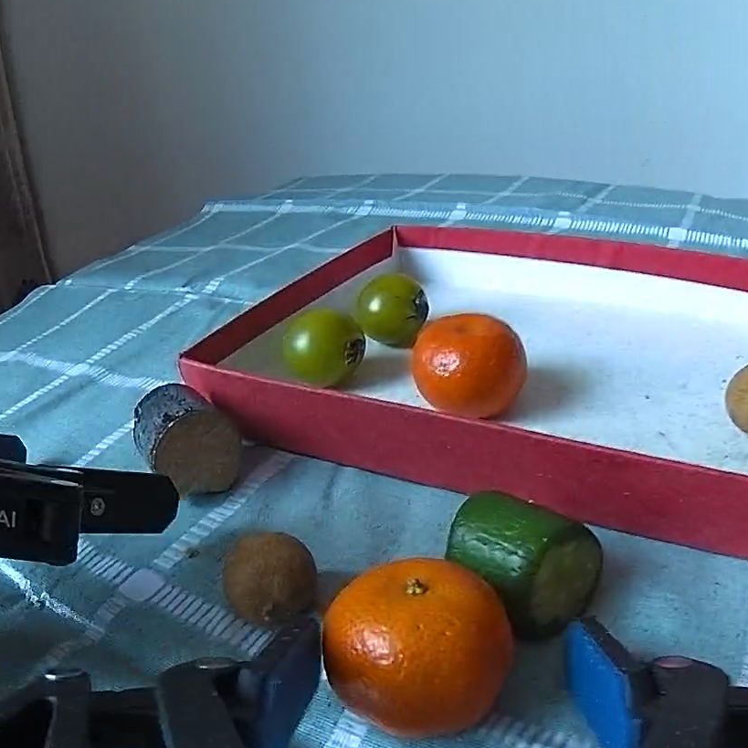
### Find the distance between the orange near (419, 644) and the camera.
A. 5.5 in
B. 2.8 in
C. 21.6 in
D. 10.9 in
A

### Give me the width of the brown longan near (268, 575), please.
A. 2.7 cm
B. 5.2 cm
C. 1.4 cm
A

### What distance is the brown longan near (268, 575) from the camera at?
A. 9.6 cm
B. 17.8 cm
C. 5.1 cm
B

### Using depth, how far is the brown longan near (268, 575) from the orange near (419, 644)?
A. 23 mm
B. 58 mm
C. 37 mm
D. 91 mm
B

